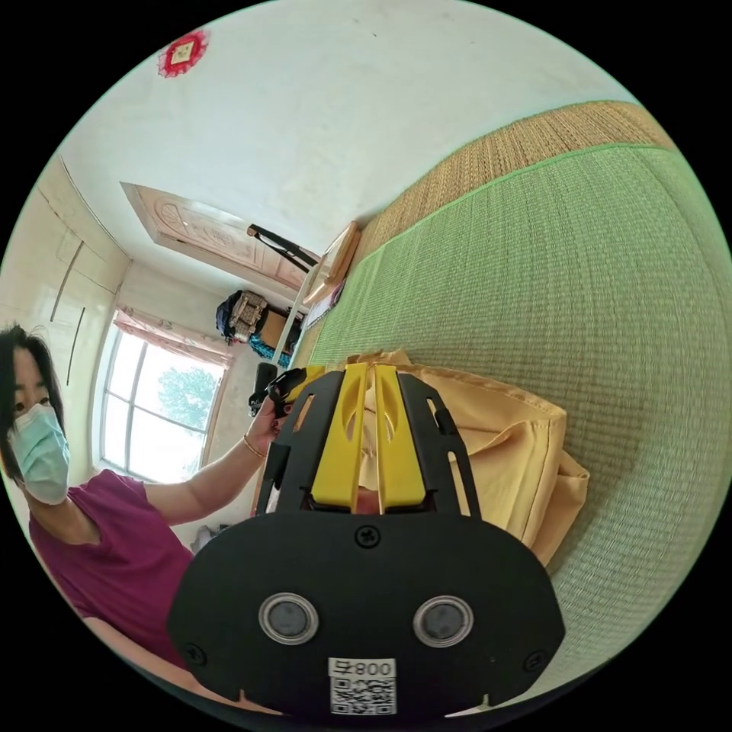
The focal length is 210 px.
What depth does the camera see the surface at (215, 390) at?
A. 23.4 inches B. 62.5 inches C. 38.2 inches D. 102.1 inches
D. 102.1 inches
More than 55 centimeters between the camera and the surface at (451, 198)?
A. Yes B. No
B. No
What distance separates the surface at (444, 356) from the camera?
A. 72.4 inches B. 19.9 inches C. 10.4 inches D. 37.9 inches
C. 10.4 inches
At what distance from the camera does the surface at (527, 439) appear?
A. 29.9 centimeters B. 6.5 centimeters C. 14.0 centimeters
C. 14.0 centimeters
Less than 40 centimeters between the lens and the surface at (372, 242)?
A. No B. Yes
A. No
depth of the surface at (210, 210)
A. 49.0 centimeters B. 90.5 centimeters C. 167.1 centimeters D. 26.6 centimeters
B. 90.5 centimeters
